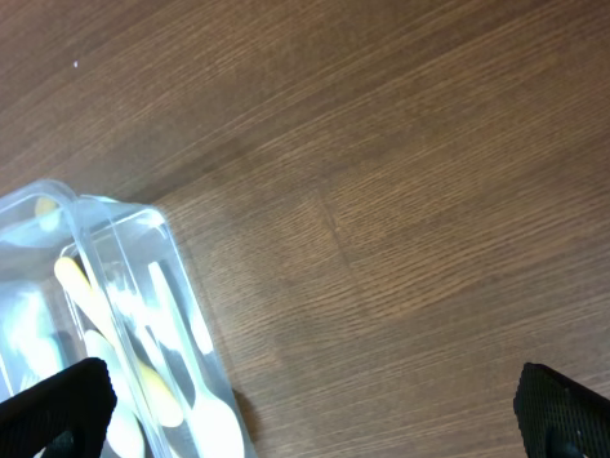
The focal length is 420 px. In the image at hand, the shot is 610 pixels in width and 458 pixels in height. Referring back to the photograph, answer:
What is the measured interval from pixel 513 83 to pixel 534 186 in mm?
64

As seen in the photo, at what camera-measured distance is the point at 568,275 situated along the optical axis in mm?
247

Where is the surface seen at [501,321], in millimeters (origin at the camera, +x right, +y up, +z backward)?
(123, -58, -258)

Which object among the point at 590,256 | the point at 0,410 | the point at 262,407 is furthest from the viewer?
the point at 262,407

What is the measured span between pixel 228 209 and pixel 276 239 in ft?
0.137

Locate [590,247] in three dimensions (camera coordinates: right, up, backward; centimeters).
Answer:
(17.0, -1.1, -24.3)

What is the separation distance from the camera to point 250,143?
29.6 cm

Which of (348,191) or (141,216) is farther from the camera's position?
(141,216)

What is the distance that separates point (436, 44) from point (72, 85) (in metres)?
0.277

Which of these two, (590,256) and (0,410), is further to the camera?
(590,256)

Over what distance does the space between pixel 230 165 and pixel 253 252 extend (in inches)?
2.52

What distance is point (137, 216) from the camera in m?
0.320

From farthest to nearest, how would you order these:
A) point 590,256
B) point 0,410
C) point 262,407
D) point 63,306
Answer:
point 63,306 > point 262,407 > point 590,256 > point 0,410

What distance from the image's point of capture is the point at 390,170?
0.272m

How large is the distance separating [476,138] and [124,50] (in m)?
0.265

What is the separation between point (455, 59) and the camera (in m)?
0.259

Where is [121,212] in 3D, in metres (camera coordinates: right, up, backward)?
(-0.139, 0.013, -0.320)

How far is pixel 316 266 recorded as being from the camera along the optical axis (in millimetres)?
288

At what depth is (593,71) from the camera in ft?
0.785

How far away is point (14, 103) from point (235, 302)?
0.251 meters

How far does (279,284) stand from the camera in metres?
0.295

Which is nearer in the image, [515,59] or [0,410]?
[0,410]

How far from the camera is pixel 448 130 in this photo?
0.859ft
